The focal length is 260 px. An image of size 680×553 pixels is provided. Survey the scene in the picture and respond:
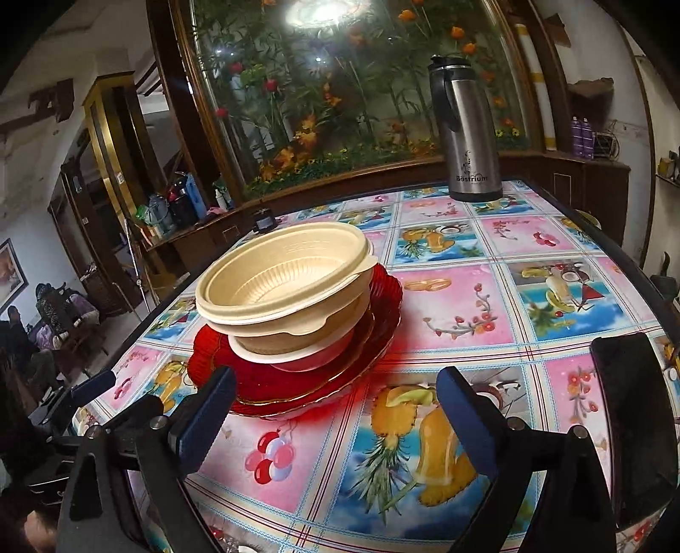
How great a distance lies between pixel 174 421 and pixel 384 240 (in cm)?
39.3

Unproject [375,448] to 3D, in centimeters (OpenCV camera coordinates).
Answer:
(2.6, 10.3, 15.1)

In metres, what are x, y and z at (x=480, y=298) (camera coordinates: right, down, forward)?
(0.148, 0.005, 0.236)

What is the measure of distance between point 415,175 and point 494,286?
111.2cm

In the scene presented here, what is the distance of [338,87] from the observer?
3.409 feet

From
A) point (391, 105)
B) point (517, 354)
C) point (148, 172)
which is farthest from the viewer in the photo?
point (148, 172)

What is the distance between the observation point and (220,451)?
0.173 meters

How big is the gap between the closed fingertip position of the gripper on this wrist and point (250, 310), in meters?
0.063

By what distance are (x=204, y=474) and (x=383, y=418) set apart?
0.500 ft

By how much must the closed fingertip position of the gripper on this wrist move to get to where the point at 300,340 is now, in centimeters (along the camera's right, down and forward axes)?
(-2.5, -0.4, 4.7)

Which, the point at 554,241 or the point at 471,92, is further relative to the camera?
the point at 471,92

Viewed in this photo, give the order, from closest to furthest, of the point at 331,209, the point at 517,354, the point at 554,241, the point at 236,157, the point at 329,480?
1. the point at 329,480
2. the point at 517,354
3. the point at 554,241
4. the point at 331,209
5. the point at 236,157

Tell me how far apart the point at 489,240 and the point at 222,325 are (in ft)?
1.150

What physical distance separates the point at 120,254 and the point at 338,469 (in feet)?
14.914

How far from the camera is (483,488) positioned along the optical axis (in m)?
0.102

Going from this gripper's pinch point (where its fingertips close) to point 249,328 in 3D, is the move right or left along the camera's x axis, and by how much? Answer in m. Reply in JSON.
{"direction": "left", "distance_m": 0.055}

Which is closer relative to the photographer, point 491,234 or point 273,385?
point 273,385

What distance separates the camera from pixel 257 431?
0.607 ft

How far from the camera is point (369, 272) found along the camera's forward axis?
0.560ft

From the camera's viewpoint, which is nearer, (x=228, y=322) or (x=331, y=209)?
(x=228, y=322)

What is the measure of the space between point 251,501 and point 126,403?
0.835 feet

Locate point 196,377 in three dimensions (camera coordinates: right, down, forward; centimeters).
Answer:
(-11.6, 7.0, 18.8)

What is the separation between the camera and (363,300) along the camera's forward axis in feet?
0.645

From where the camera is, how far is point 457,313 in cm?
23.3

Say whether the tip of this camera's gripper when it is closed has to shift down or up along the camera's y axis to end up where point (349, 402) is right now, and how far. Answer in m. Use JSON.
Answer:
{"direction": "down", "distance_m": 0.047}

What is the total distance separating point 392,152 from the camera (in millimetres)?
1201

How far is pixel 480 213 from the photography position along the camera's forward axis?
0.405 meters
